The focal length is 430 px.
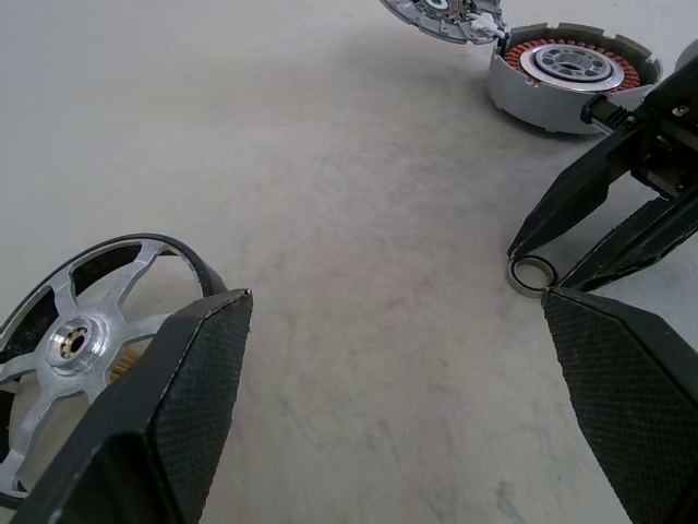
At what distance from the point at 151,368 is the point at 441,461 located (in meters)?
0.094

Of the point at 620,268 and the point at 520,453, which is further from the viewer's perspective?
the point at 620,268

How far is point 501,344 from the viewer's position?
149 mm

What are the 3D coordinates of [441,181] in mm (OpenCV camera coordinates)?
(44, -40, 205)

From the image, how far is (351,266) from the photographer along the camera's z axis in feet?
0.563

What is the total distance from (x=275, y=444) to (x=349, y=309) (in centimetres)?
5.4

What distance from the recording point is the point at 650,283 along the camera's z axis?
16.3 centimetres

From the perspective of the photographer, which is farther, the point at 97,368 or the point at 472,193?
the point at 472,193

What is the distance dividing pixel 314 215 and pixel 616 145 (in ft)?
0.411

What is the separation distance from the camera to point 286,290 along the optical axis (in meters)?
0.164

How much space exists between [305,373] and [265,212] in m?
0.080

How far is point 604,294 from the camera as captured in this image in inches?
6.36

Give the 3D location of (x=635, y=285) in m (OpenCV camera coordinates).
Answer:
(0.111, 0.008, 0.163)

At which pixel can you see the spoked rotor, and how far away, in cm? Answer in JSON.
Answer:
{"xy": [76, 340], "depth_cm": 11.7}

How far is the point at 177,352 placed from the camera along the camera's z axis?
2.66 inches

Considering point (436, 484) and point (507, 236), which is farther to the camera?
point (507, 236)

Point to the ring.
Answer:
(529, 274)

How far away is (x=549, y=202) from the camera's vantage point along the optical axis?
17.2 cm

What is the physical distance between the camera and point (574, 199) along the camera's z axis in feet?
0.554
